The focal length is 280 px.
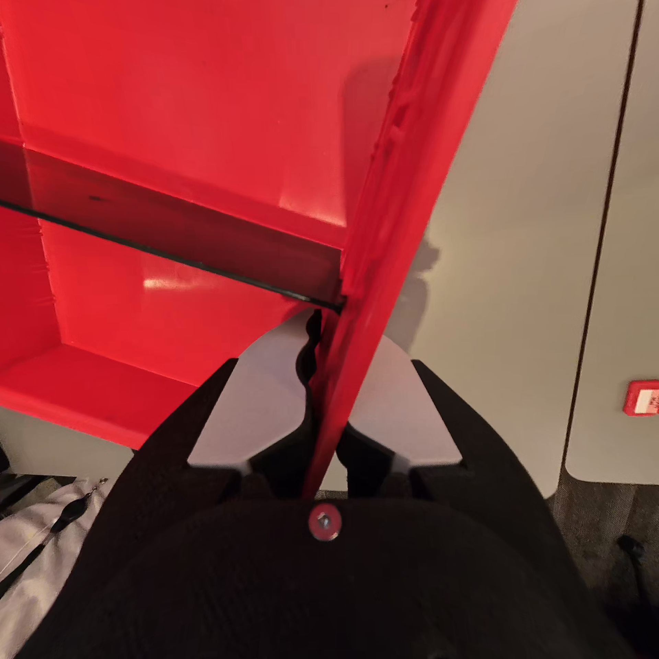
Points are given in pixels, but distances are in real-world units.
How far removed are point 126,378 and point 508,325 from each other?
0.942 feet

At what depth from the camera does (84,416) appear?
16.9cm

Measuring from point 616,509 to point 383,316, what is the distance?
5.566 feet

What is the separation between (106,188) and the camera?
131 mm

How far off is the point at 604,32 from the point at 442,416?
22.5 cm

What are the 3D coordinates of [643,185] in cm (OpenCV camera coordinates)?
(19.3, -8.8, 17.0)

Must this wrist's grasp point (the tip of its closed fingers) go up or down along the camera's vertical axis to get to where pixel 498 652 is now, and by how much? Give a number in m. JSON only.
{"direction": "down", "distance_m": 0.050}

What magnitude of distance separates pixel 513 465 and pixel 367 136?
13.3 cm

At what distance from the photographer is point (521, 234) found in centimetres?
19.1

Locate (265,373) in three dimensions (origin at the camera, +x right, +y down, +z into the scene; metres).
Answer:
(-0.021, 0.014, 0.090)

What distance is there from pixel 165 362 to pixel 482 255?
0.797ft

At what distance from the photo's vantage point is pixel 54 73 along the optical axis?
131mm

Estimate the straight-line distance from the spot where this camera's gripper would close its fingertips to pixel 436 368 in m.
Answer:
0.144

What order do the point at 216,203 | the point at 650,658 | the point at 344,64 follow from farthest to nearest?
the point at 650,658
the point at 216,203
the point at 344,64

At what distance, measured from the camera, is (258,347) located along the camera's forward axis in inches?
3.99

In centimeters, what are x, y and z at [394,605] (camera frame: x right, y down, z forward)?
(1.0, 4.1, 4.1)

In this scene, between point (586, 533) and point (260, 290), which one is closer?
point (260, 290)

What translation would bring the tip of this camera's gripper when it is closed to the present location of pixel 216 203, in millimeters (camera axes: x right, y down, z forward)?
(-58, -59, 0)

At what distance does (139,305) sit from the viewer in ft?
0.598

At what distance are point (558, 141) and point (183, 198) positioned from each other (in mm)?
222

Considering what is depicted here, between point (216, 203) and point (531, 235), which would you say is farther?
point (531, 235)

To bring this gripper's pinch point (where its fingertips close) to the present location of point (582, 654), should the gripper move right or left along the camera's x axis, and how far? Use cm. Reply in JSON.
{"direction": "right", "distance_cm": 3.5}

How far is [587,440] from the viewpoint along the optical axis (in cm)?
27.4

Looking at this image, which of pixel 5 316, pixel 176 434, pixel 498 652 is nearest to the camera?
pixel 498 652

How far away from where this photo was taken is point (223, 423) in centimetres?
7.3

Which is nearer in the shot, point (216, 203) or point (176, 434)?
point (176, 434)

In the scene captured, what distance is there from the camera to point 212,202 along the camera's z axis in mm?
145
